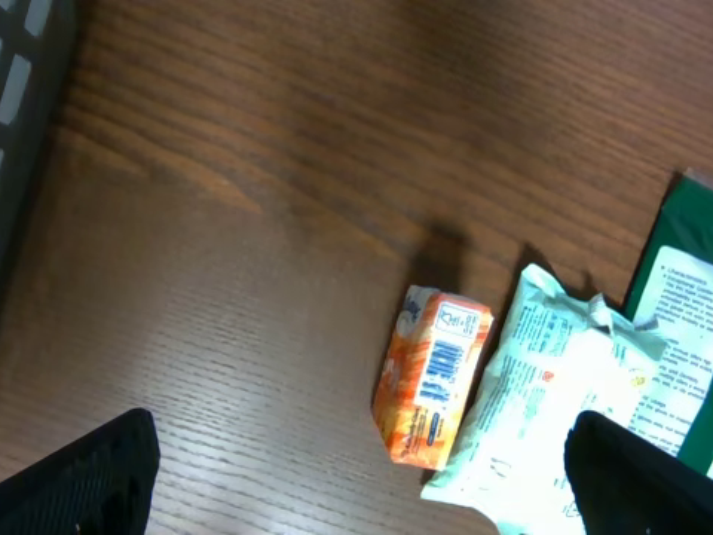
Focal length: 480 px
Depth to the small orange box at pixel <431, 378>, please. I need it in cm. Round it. It's 20 centimetres away.
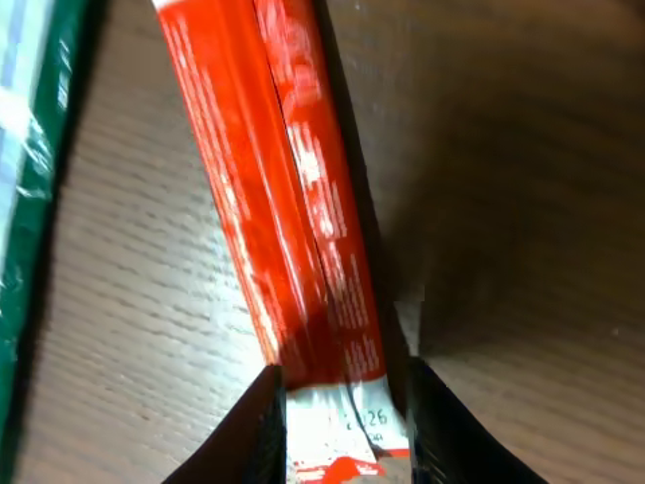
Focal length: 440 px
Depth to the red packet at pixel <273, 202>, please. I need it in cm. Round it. It's 8 centimetres away.
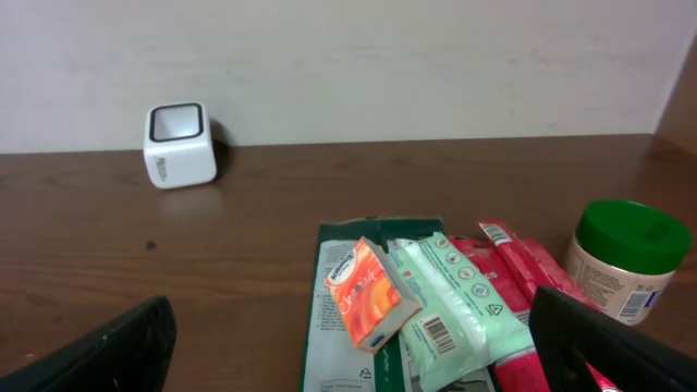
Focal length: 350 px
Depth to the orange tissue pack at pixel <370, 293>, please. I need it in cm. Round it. It's 25 centimetres away.
